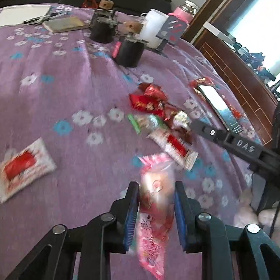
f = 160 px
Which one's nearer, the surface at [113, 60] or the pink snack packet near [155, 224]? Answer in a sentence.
The surface at [113, 60] and the pink snack packet near [155, 224] differ in depth, and the closer of them is the pink snack packet near [155, 224].
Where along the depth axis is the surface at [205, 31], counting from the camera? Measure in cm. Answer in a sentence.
From where the picture was taken, the surface at [205, 31] is about 113.1 centimeters away.
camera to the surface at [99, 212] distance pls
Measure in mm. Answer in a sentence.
The camera sees the surface at [99, 212] at a depth of 149 millimeters.
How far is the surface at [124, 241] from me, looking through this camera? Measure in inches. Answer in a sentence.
Along the camera's viewing axis, the surface at [124, 241] is 2.6 inches out.
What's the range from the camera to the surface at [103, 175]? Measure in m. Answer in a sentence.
From the lens, the surface at [103, 175] is about 0.174 meters away.
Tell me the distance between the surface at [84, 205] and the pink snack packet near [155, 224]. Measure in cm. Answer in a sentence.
The straight-line distance between the surface at [84, 205] and the pink snack packet near [155, 224] is 7.8 centimeters.
